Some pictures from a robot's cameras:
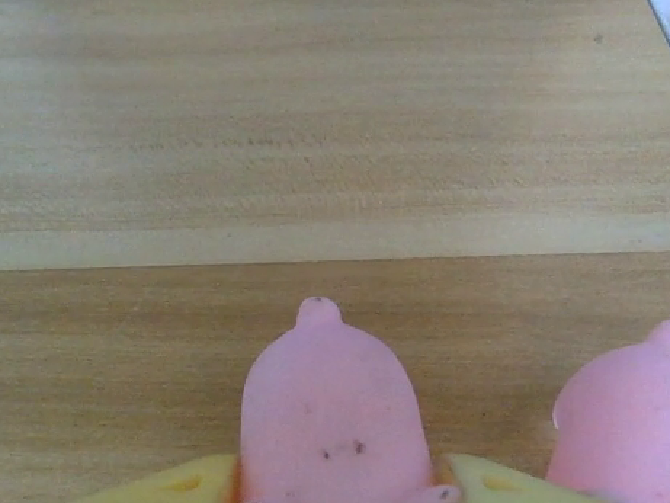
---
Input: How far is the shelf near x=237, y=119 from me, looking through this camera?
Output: 145 millimetres
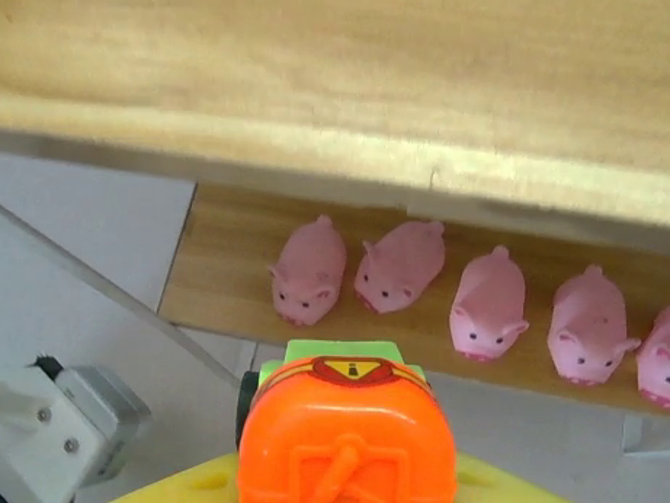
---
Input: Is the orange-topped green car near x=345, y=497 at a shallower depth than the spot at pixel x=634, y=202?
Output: yes
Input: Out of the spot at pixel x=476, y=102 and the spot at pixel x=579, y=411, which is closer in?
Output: the spot at pixel x=476, y=102
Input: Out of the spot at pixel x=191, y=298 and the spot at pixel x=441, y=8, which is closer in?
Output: the spot at pixel x=441, y=8
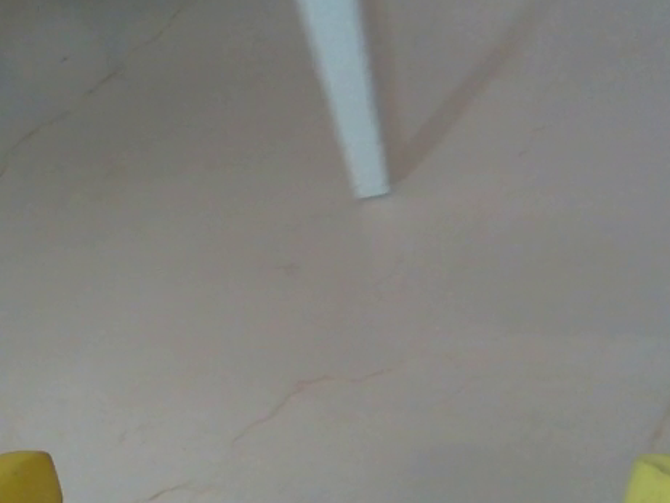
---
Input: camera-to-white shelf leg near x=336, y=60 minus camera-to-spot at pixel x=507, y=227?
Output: -59 millimetres
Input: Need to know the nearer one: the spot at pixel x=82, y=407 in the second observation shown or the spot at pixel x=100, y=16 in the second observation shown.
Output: the spot at pixel x=100, y=16 in the second observation shown
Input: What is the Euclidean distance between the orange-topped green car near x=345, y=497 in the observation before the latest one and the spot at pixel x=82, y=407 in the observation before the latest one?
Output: 216 millimetres
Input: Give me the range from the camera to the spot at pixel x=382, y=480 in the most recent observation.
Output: 176 millimetres
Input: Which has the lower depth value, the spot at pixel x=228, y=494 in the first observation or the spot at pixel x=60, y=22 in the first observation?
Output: the spot at pixel x=228, y=494 in the first observation
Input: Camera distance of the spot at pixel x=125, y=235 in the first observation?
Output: 127 millimetres
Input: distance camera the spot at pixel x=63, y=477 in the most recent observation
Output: 192 millimetres
